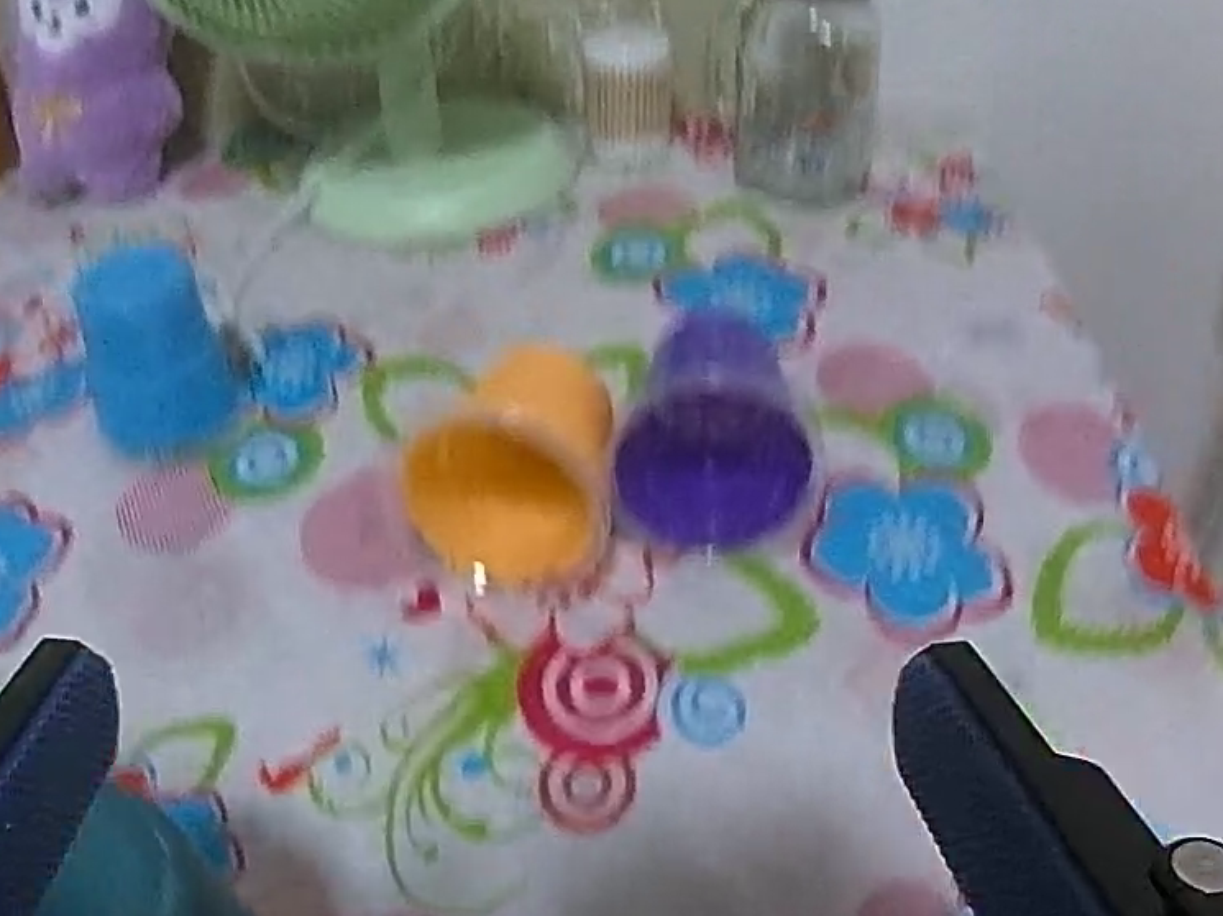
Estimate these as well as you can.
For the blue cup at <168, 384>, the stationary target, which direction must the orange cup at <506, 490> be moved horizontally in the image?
left
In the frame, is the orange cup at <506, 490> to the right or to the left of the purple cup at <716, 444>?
left
